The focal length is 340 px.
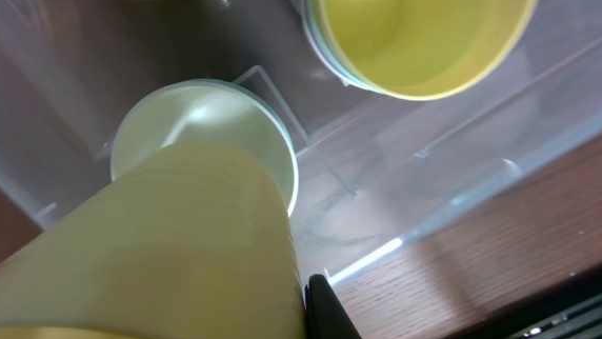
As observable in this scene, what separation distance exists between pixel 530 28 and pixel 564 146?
0.100m

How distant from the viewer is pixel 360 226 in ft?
0.930

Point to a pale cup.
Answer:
[164,265]

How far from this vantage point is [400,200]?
279 millimetres

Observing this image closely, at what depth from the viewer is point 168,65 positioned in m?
0.232

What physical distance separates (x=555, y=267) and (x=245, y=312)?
353mm

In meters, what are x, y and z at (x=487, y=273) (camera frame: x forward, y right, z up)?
(0.309, 0.168, -0.094)

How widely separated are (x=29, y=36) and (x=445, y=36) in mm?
253

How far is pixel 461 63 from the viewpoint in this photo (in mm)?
130

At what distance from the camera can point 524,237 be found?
30.1 centimetres

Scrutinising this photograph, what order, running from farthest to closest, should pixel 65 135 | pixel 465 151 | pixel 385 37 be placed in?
1. pixel 465 151
2. pixel 65 135
3. pixel 385 37

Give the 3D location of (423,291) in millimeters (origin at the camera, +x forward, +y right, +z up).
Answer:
(309, 110, -110)

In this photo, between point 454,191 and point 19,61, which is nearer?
point 19,61

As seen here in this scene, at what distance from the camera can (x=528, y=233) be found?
0.986ft

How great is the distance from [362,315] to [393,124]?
17.5 cm

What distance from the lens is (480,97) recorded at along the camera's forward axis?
25.9 centimetres

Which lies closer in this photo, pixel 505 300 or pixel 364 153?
pixel 364 153

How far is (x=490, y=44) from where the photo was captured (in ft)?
0.408
